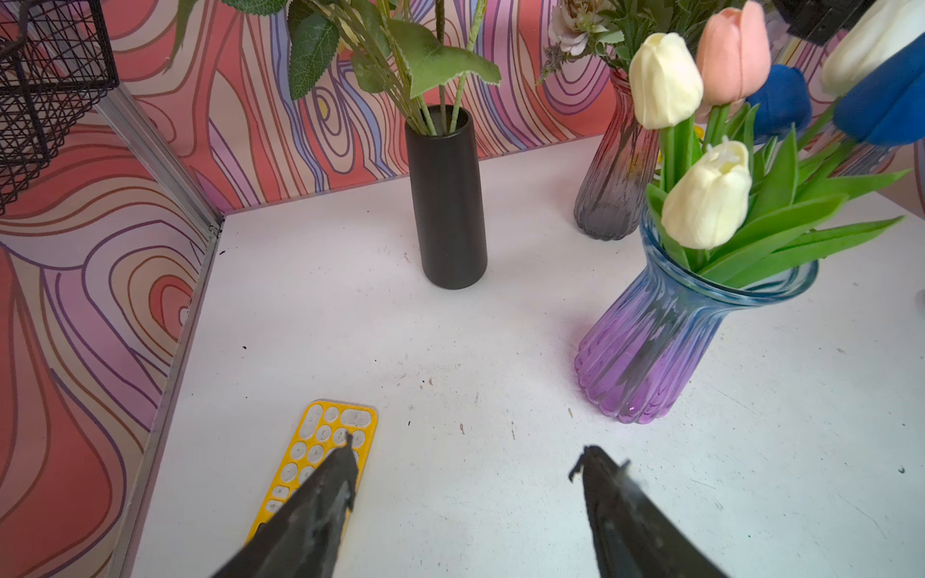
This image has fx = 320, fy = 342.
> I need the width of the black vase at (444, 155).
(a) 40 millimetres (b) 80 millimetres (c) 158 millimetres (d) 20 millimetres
(b) 80 millimetres
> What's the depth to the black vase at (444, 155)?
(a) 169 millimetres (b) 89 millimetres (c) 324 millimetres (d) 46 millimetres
(c) 324 millimetres
